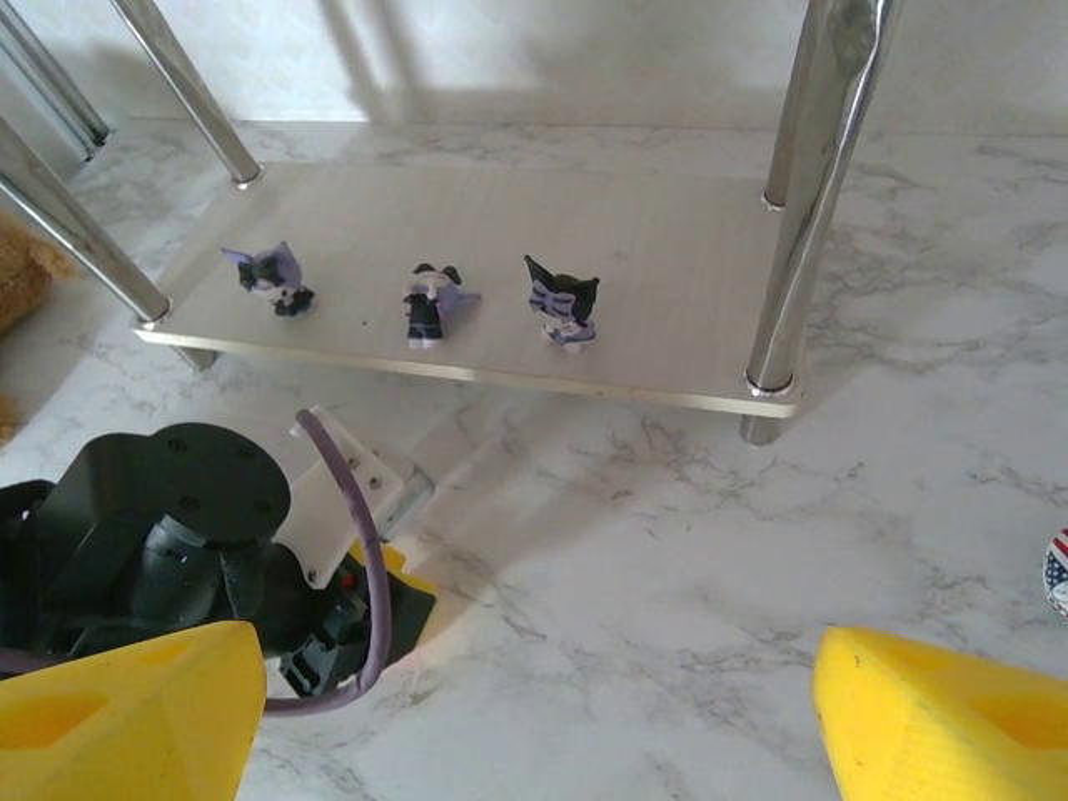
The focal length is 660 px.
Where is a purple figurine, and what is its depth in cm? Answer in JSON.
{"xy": [269, 274], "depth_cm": 44.2}
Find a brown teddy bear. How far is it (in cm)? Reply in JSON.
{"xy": [30, 262], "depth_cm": 59.6}
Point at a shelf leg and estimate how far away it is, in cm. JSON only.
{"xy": [843, 45], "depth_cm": 22.2}
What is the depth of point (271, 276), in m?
0.443
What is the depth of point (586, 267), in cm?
46.9
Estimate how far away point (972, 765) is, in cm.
6.1
